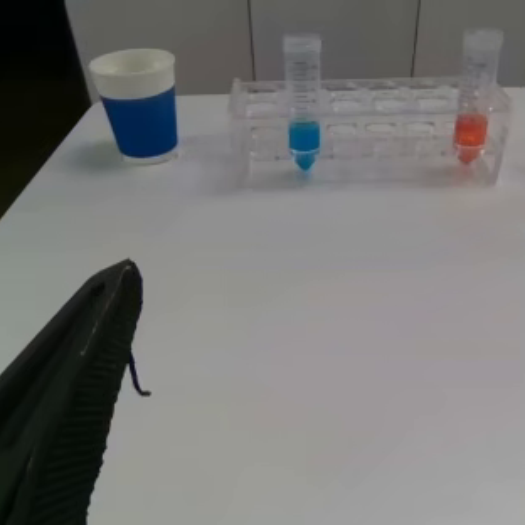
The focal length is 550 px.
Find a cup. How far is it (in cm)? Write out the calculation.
Pixel: (145, 143)
Endpoints: (131, 49), (136, 162)
Apparent span = √((136 − 131)² + (162 − 49)²) = 113 px
Actual span ≈ 10.7 cm
Distance = focal length × actual span ÷ apparent span = 550 × 10.7 ÷ 113 = 52.1 cm
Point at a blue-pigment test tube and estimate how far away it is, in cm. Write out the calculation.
Pixel: (302, 44)
Endpoints: (302, 34), (302, 169)
Apparent span = 169 − 34 = 135 px
Actual span ≈ 10.9 cm
Distance = focal length × actual span ÷ apparent span = 550 × 10.9 ÷ 135 = 44.4 cm
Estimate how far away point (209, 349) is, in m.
0.343
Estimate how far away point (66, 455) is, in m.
0.077
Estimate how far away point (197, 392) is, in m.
0.317
